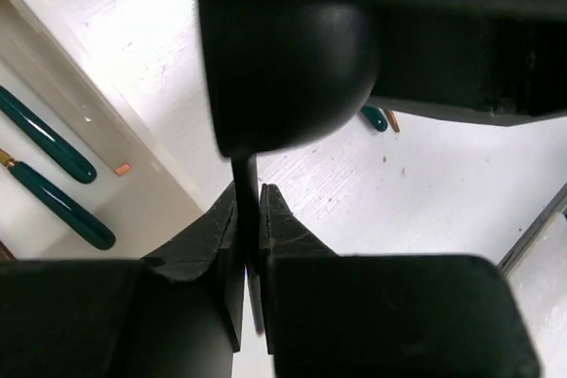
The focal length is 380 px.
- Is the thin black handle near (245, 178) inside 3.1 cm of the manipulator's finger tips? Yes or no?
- No
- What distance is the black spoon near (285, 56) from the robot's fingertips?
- It's 9.2 cm.
